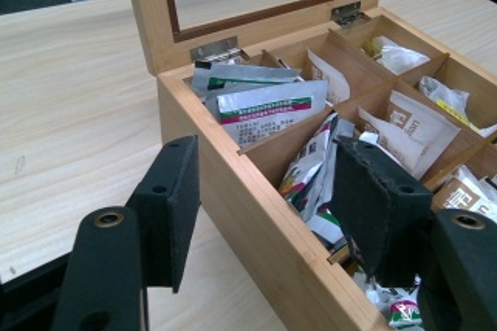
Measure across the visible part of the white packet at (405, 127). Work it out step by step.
Real span ≈ 4.5 cm
Edges: (387, 113), (439, 154)
Apparent span = sqrt((439 - 387)^2 + (154 - 113)^2) = 66 px
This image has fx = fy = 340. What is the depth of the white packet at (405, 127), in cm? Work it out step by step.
Distance = focal length * real span / apparent span = 340 * 4.5 / 66 = 23.2 cm
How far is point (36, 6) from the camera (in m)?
1.51
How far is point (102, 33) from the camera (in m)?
0.36
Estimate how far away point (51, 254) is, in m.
0.21
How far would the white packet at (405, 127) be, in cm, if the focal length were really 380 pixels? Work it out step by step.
Distance = focal length * real span / apparent span = 380 * 4.5 / 66 = 25.9 cm
